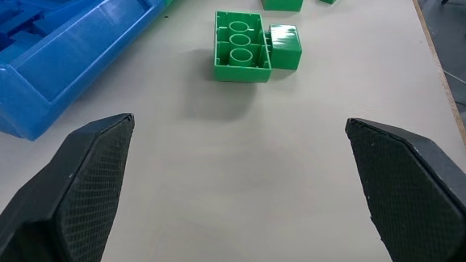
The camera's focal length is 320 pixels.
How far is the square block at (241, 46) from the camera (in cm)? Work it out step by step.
True size ≈ 3.1 cm
Edge pixels: (215, 46), (267, 47)
Size in pixels = √((267 - 215)² + (47 - 46)²) = 52 px
Distance from the camera = focal length × true size / size in pixels = 320 × 3.1 / 52 = 19.1 cm
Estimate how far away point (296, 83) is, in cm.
20.2
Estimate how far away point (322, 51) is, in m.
0.229
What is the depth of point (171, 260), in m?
0.119
